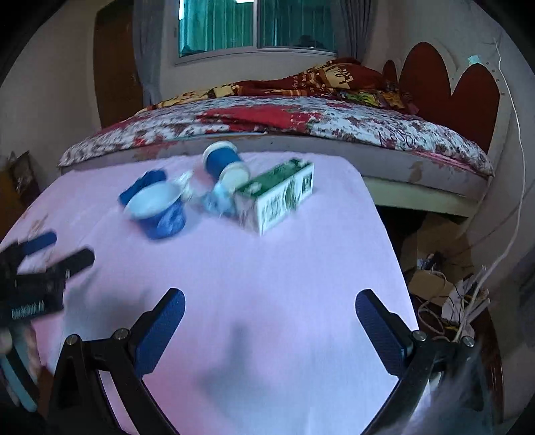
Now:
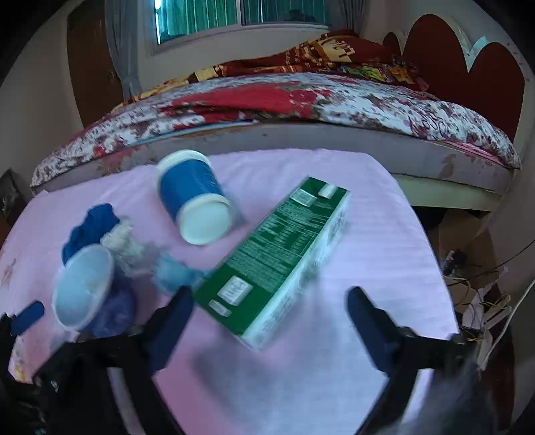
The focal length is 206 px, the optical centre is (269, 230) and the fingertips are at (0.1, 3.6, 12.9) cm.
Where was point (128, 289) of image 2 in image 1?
[183, 208]
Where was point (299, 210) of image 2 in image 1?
[286, 168]
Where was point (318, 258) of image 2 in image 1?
[296, 196]
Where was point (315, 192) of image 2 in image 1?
[296, 163]
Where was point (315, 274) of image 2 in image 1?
[294, 204]
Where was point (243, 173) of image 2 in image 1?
[256, 162]
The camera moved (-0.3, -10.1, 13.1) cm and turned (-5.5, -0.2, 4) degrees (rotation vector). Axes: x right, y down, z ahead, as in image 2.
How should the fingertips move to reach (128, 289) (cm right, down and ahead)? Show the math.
Match in image 1: (183, 208)
Lens distortion: too large to triangulate
Depth ≈ 14.1 cm
Right of the camera ≈ -12.1 cm
Down from the camera ≈ 5.1 cm
From the fingertips = (right, down, depth) - fingertips = (-12.1, 5.1, 14.1) - (0.1, 3.6, 12.9) = (-12.2, 1.5, 1.2) cm
Between the fingers? no
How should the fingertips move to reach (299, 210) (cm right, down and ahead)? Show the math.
Match in image 1: (286, 168)
Lens distortion: too large to triangulate
Depth ≈ 13.6 cm
Right of the camera = (x - centre x) · depth / focal length = (299 - 269) · 13.6 / 206 = 2.0 cm
Down from the camera = (y - centre y) · depth / focal length = (210 - 230) · 13.6 / 206 = -1.3 cm
From the fingertips = (right, down, depth) - fingertips = (2.0, -1.3, 13.6) - (0.1, 3.6, 12.9) = (1.9, -4.9, 0.7) cm
Between the fingers? no
